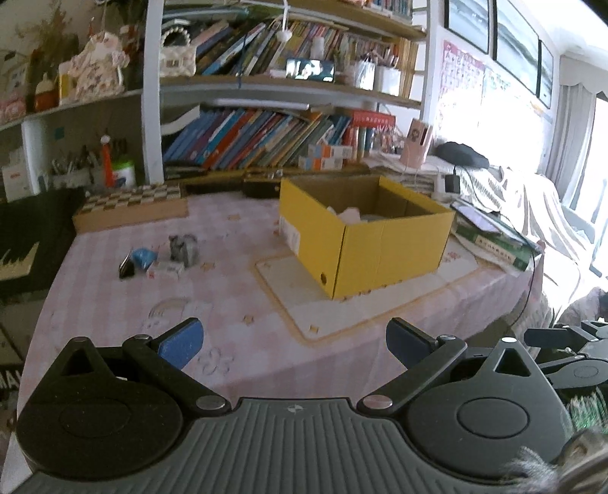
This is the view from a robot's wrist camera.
Question: From the camera's point of view, which is nearer: the point at <236, 328> or the point at <245, 150>?
Answer: Between the point at <236, 328> and the point at <245, 150>, the one more in the foreground is the point at <236, 328>.

Question: whether the point at <352, 214> is farther from the viewer than the point at <296, 111>
Answer: no

Question: quick check: the point at <131, 233> or the point at <482, 105> closer to cam?
Answer: In the depth comparison of the point at <131, 233> and the point at <482, 105>, the closer one is the point at <131, 233>.

Question: How far into the scene is the point at <486, 192>, counting from the camera? Give it in centimetres.
Answer: Along the camera's viewing axis, the point at <486, 192> is 135.9 centimetres out.

Question: Give the 3D distance separating the point at <352, 214> and the point at <245, 150>. Give it in centimetres.
Answer: In the real scene, the point at <352, 214> and the point at <245, 150> are separated by 49.3 centimetres, point to point.

